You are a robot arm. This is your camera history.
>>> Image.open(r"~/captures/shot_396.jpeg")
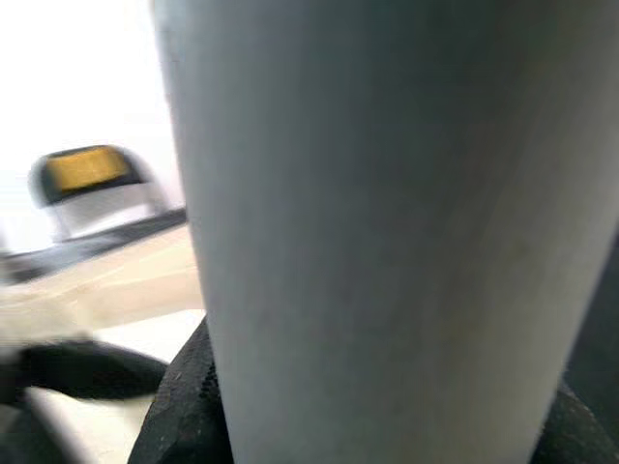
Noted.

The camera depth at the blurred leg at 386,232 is 2 in.
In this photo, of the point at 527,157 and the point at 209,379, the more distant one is the point at 209,379.
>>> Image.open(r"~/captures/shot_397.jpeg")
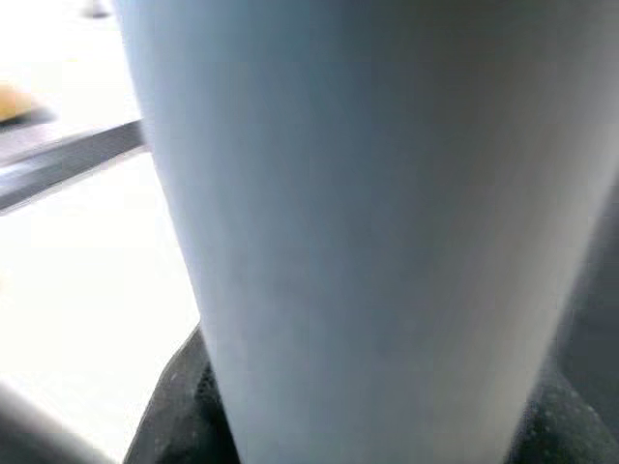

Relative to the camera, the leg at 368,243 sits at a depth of 2 in.
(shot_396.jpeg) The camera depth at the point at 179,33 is 2 in.
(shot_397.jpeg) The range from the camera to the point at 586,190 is 2 in.
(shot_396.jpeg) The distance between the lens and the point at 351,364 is 2 in.
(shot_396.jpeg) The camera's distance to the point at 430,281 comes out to 2 in.
